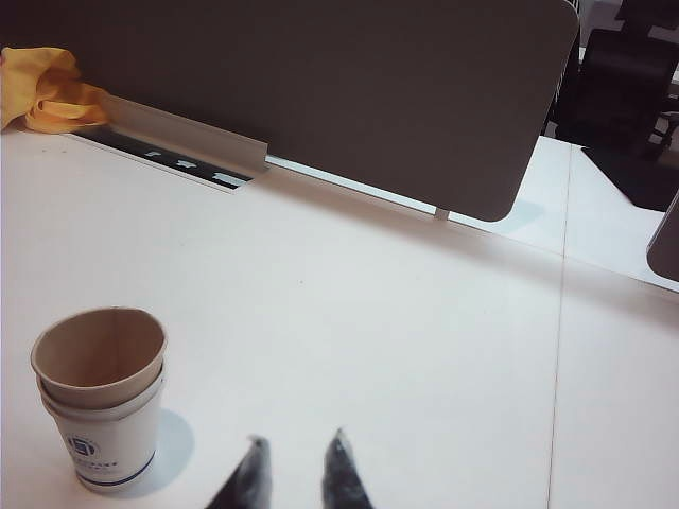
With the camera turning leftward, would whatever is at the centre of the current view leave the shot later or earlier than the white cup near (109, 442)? Earlier
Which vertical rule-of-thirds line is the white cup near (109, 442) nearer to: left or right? Left
